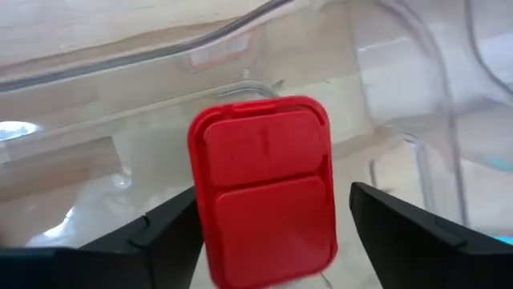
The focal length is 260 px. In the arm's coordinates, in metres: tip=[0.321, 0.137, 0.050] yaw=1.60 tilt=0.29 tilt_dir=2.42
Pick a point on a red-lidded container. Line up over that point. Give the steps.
Red-lidded container: at (263, 189)
Spot straight below the gripper: (282, 192)
Gap right in the image ≈ -0.013 m
Gap up in the image ≈ 0.008 m
Image right, in the arm's axes = (cos(yaw), sin(yaw)) = (cos(1.60), sin(1.60)) = (-0.029, 1.000)
Image up, in the arm's axes = (-sin(yaw), cos(yaw)) = (-1.000, -0.029)
Move = gap right × image right + gap up × image up = -0.013 × (-0.029, 1.000) + 0.008 × (-1.000, -0.029) = (-0.008, -0.013) m
Goal = tip + move = (0.321, 0.137) + (-0.008, -0.013) = (0.313, 0.124) m
Distance to move = √((-0.008)² + (-0.013)²) = 0.015 m
Lined up before the move (within 0.02 m)? 0.015 < 0.02, so yes
